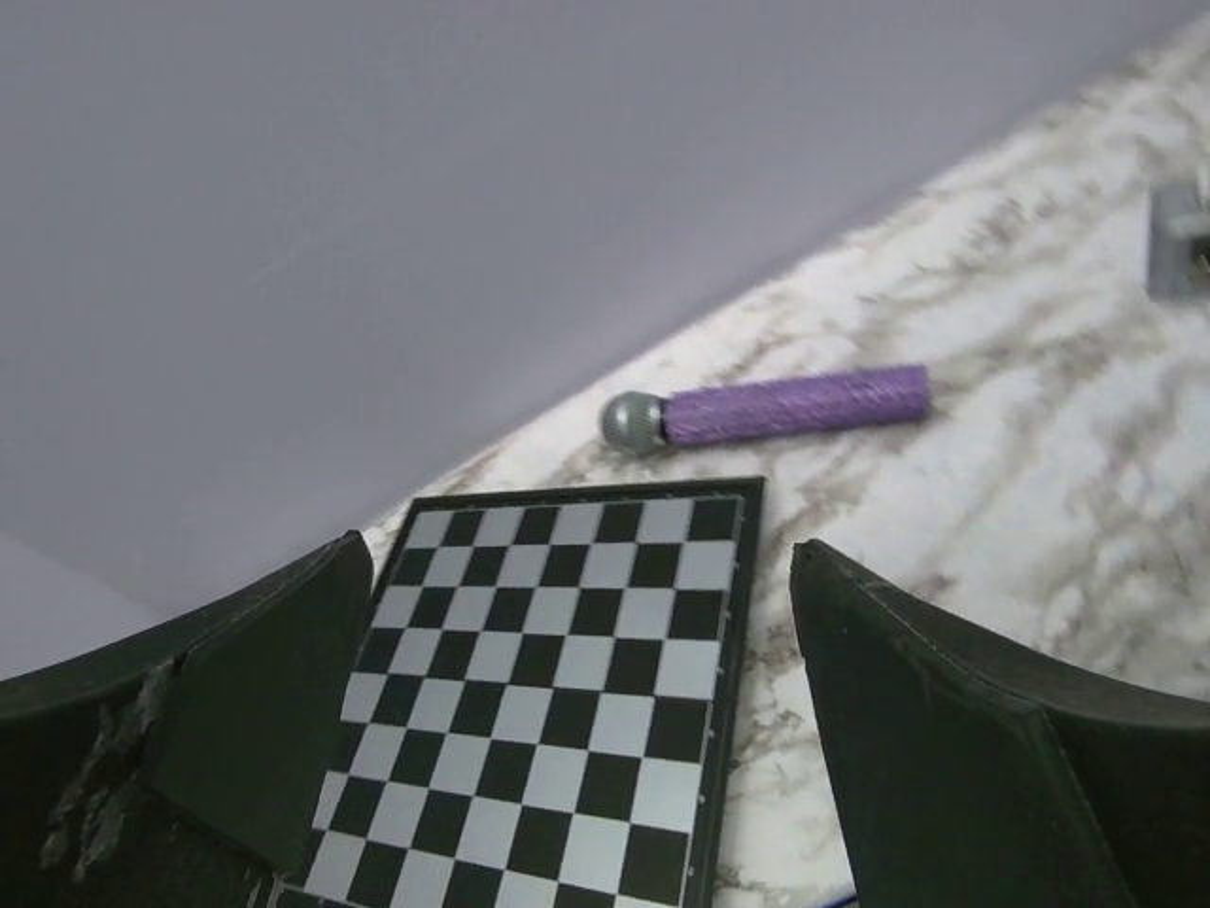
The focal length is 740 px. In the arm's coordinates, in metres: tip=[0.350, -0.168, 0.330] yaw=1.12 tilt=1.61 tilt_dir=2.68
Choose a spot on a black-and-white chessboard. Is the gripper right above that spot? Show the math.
Black-and-white chessboard: pixel (539, 698)
Going straight down, the gripper lands at: (847, 888)
Error right in the picture ≈ -0.170 m
Error up in the picture ≈ 0.121 m
Picture right, in the arm's axes = (cos(yaw), sin(yaw)) = (cos(1.12), sin(1.12)) = (0.436, 0.900)
Picture up, in the arm's axes = (-sin(yaw), cos(yaw)) = (-0.900, 0.436)
Move = error right * picture right + error up * picture up = -0.170 * (0.436, 0.900) + 0.121 * (-0.900, 0.436) = (-0.183, -0.100) m
Goal = tip + move = (0.350, -0.168) + (-0.183, -0.100) = (0.167, -0.268) m
Distance to move = sqrt((-0.183)^2 + (-0.100)^2) = 0.209 m
Lined up (within 0.02 m)? 0.209 >= 0.02, so no
